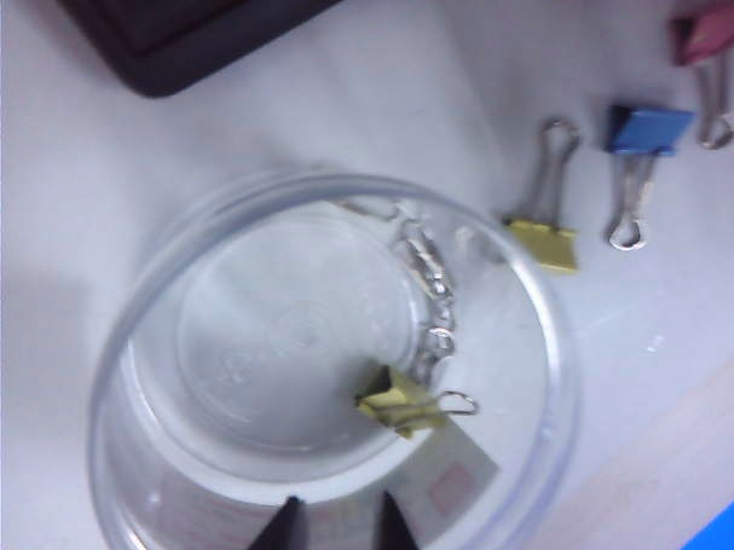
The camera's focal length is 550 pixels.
**Question:** Determine the left-right offset of the jar at (328, 387) from the fingertips. (in inches)
**Answer:** Left: 0.5 inches.

**Question:** How much reach is still needed along the approach axis to get level with the jar at (328, 387) (inches)?
**Answer:** 2.9 inches.

